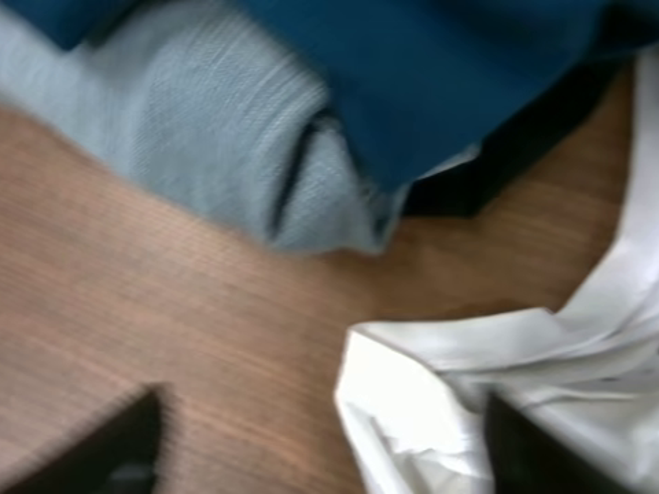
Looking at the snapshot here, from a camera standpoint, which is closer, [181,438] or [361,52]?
[361,52]

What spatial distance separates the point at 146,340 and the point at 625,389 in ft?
0.577

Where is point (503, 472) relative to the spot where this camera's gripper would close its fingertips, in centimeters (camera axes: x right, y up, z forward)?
(3.2, -0.6, -1.7)

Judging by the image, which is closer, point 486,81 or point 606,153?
point 486,81

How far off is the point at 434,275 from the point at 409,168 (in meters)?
0.072

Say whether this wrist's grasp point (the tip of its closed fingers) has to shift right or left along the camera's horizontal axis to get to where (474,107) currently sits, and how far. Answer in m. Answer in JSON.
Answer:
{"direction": "right", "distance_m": 0.034}

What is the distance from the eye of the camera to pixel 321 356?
0.167 meters

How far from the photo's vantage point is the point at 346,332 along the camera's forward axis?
168 mm

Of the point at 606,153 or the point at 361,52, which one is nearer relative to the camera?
the point at 361,52

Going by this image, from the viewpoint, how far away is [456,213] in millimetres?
148

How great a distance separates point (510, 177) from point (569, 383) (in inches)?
2.99

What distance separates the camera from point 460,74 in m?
0.093

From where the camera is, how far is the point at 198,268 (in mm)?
172

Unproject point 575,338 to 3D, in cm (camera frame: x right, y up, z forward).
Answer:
(8.7, -3.2, 15.6)

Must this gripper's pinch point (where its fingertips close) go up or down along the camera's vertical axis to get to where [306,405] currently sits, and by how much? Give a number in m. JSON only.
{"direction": "down", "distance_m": 0.025}

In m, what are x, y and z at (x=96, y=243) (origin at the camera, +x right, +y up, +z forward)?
(-0.092, 0.001, 0.175)

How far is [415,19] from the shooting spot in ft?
0.273

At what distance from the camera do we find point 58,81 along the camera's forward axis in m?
0.119

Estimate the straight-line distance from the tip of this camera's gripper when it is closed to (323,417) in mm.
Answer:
76

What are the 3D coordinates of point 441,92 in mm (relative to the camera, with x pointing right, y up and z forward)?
(24, 33, 94)

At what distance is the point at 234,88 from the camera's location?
93 mm

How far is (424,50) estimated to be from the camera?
87 millimetres

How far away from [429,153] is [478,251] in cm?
7.5

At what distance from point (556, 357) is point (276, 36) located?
0.461 ft

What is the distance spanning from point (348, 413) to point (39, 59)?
0.487 feet
